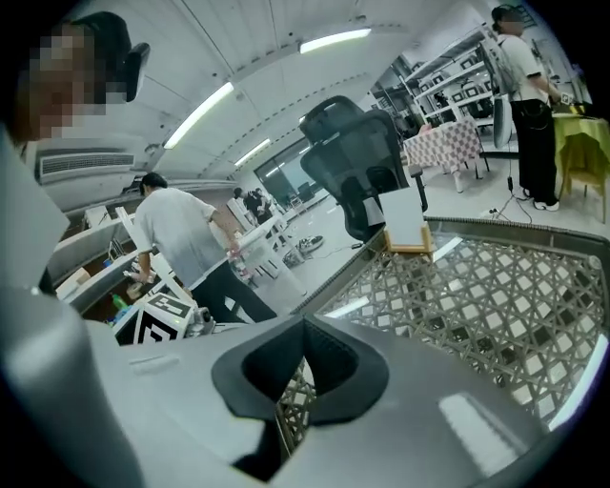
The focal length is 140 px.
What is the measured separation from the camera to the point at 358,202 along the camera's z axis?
76.6cm

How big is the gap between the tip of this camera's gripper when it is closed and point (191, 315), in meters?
0.162

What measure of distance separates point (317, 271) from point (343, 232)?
83.8 cm

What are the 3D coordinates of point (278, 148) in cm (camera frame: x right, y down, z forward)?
(-86.1, -325.3, 429.5)

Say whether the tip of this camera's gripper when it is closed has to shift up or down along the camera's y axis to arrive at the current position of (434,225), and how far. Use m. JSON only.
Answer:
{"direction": "up", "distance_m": 0.105}

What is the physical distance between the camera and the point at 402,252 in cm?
31.8

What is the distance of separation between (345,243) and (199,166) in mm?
3945

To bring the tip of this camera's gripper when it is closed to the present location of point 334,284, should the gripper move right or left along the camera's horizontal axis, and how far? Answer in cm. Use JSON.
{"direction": "right", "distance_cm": 8.7}

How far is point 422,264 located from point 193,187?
4.267 metres

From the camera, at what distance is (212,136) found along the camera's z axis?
2275mm

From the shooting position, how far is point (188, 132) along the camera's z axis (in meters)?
1.681

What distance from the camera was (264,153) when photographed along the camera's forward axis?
427.0cm

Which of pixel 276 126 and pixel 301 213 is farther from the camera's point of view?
pixel 301 213

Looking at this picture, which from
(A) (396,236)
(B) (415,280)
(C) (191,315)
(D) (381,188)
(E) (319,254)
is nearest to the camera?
(C) (191,315)

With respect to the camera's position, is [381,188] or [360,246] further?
[360,246]

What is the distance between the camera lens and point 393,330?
20.0cm

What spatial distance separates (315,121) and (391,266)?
0.680 metres

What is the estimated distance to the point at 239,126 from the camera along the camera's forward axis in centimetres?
255.0

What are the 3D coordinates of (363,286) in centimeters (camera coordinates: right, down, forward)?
(13.9, 9.9, 31.7)

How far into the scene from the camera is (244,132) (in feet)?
9.504

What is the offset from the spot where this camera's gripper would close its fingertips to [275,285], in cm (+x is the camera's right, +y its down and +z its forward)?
(-40.5, 54.4, 192.1)

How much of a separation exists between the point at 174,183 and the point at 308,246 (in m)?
2.956

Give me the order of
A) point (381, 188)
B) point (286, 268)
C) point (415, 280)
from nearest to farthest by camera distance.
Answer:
point (415, 280) → point (381, 188) → point (286, 268)

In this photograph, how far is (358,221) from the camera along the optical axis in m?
0.860

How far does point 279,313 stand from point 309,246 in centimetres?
110.0

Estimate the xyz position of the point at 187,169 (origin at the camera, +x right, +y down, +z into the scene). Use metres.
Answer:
(-2.789, -1.798, 2.639)

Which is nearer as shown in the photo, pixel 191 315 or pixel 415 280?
pixel 191 315
